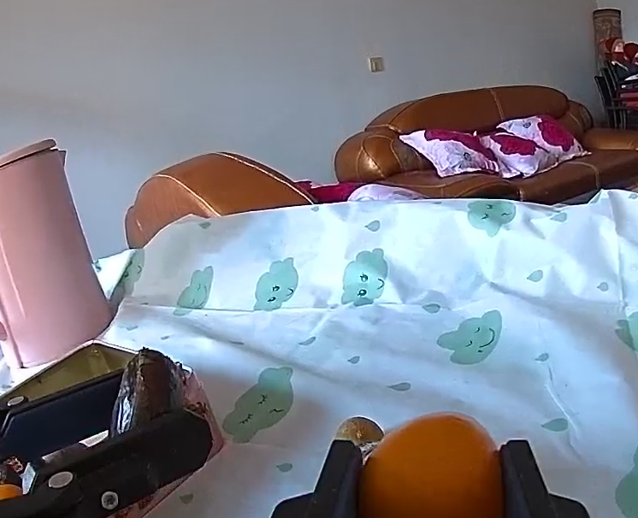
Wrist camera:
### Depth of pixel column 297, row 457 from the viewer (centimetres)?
26.4 cm.

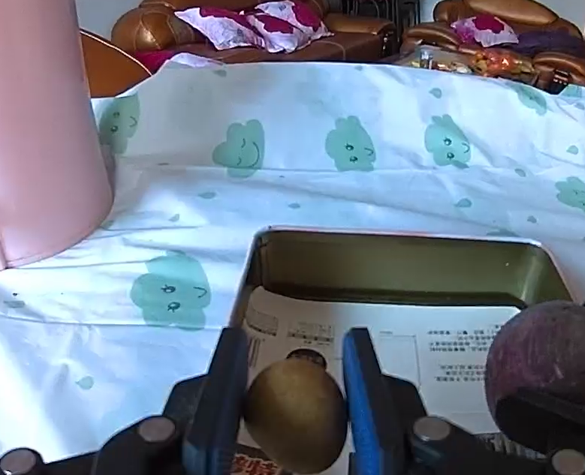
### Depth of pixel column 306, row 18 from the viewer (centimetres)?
294.2 cm.

